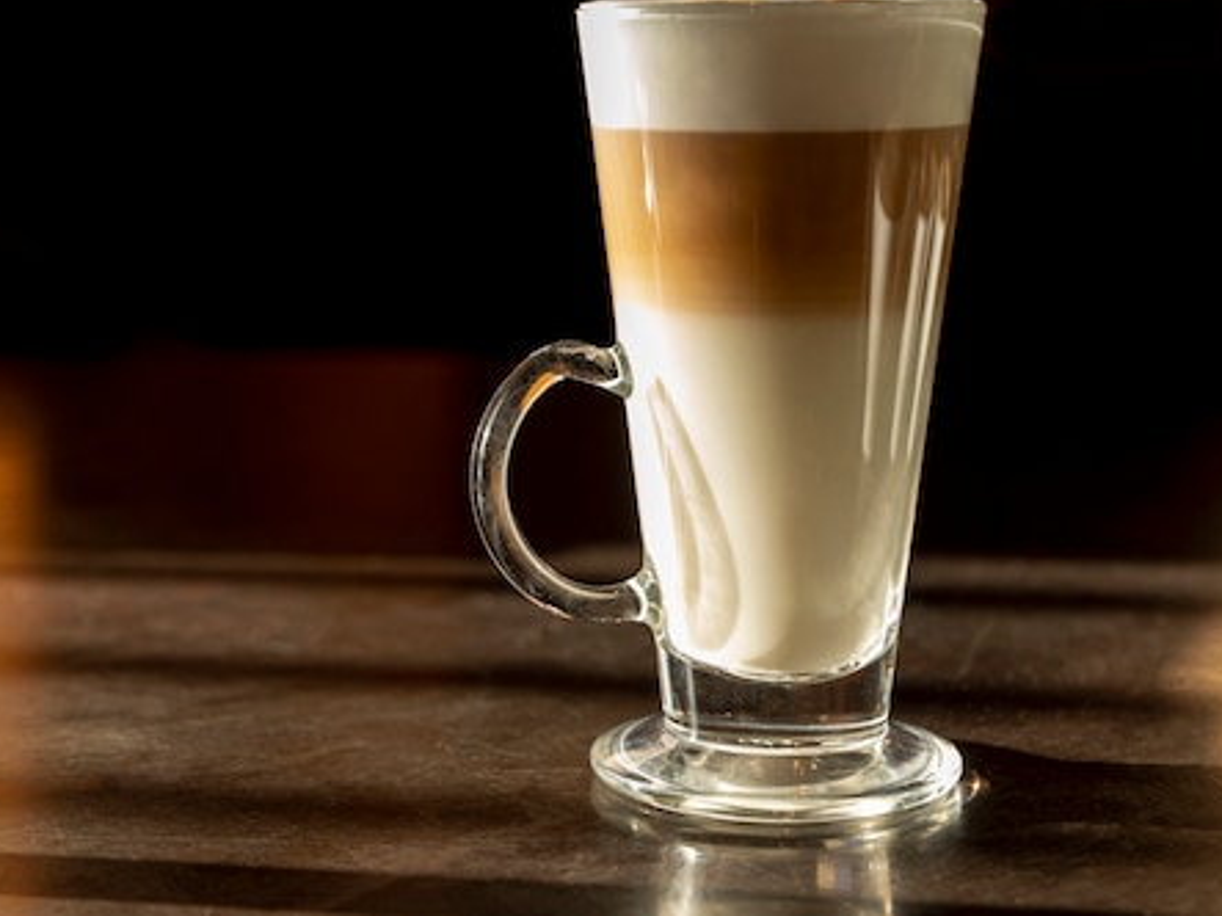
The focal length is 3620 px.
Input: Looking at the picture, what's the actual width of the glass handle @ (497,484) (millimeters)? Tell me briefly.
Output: The physical width of the glass handle @ (497,484) comes out to 34 millimeters.
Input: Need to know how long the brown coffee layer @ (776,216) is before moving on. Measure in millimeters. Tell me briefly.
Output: The estimate for the length of the brown coffee layer @ (776,216) is 64 millimeters.
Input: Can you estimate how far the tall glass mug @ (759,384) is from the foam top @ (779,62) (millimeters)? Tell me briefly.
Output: distance from the foam top @ (779,62) to the tall glass mug @ (759,384) is roughly 59 millimeters
